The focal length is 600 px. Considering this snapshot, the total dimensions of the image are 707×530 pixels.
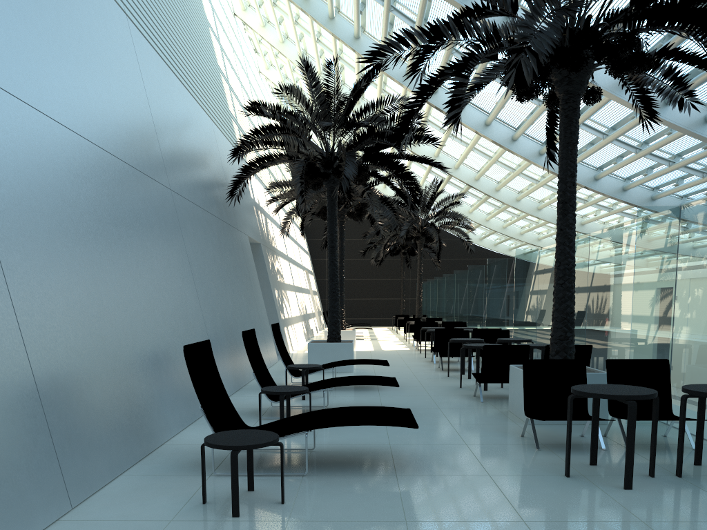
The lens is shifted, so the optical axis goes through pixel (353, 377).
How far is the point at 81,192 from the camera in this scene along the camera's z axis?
5828 millimetres

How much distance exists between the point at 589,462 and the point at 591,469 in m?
0.16

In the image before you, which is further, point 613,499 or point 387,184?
point 387,184

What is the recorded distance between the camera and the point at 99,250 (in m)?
5.97

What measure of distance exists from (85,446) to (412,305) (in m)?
34.0

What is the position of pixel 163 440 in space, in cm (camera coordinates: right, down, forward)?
(-206, 69, 654)

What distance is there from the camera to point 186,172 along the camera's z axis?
1022 centimetres

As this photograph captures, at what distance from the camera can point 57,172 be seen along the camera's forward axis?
17.8ft

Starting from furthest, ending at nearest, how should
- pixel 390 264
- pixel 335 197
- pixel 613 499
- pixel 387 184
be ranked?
pixel 390 264
pixel 387 184
pixel 335 197
pixel 613 499

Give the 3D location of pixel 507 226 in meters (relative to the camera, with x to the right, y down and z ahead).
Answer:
(7.75, -7.59, 30.37)

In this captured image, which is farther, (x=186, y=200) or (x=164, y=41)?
(x=164, y=41)

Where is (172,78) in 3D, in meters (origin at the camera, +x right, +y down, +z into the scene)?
(-3.25, -5.37, 10.82)

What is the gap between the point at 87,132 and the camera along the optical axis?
632cm

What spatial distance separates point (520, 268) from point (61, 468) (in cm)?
1059

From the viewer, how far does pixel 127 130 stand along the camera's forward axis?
7.63 metres

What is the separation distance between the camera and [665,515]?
4290 mm

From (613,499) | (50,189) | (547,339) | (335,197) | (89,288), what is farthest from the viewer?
(335,197)

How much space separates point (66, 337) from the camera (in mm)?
4925

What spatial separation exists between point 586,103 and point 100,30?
631 centimetres

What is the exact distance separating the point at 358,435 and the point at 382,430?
16.4 inches

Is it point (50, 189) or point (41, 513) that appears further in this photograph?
point (50, 189)

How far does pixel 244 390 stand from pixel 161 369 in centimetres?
351

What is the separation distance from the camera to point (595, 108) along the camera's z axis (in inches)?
564
